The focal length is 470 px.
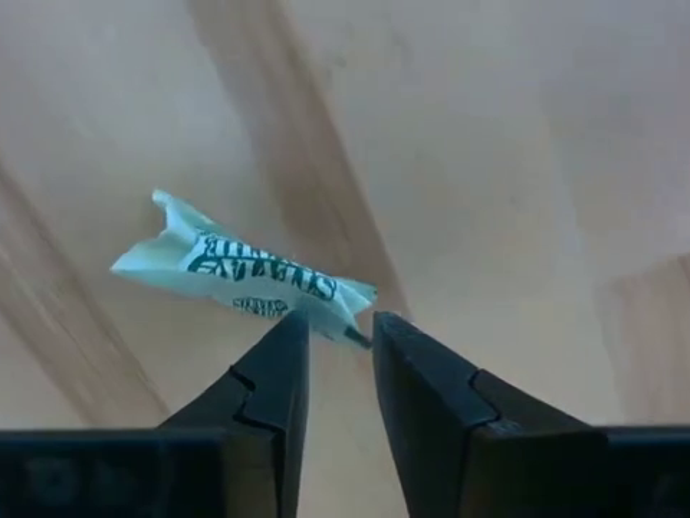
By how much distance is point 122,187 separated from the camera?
10.6cm

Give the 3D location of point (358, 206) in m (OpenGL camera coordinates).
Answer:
(0.003, 0.012, -0.111)

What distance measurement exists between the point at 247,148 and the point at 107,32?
38 mm

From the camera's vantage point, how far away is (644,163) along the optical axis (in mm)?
111

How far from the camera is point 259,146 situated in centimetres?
10.5

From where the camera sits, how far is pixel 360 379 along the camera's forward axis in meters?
0.12

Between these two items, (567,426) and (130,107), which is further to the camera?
(130,107)

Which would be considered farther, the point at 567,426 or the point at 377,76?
the point at 377,76

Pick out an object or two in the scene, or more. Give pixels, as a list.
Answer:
- packet (240, 274)

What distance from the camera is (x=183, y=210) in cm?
10.8

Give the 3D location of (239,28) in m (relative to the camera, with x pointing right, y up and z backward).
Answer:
(-0.022, 0.049, -0.097)

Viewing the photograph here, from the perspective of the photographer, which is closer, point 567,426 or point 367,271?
point 567,426

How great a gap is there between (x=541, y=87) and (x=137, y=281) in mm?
104

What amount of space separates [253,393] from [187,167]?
0.06 metres

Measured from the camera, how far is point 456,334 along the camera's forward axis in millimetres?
123

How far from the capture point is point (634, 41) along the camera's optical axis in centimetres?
10.3

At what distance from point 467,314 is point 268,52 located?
7.8cm

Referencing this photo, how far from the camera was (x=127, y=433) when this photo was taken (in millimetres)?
35
